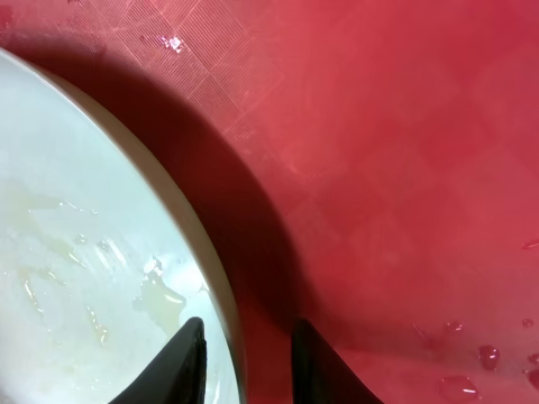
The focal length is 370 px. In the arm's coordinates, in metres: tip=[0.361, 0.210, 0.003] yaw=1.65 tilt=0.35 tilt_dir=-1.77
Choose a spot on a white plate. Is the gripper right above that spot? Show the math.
White plate: at (57, 268)
Where the gripper would land: (247, 334)
Gap right in the image ≈ -0.068 m
Gap up in the image ≈ 0.004 m
Image right, in the arm's axes = (cos(yaw), sin(yaw)) = (cos(1.65), sin(1.65)) = (-0.079, 0.997)
Image up, in the arm's axes = (-sin(yaw), cos(yaw)) = (-0.997, -0.079)
Move = gap right * image right + gap up * image up = -0.068 * (-0.079, 0.997) + 0.004 * (-0.997, -0.079) = (0.001, -0.068) m
Target = tip + move = (0.361, 0.210) + (0.001, -0.068) = (0.362, 0.142) m
Length of the move = sqrt(0.001^2 + (-0.068)^2) = 0.068 m
Lined up (within 0.02 m)? 0.068 >= 0.02, so no
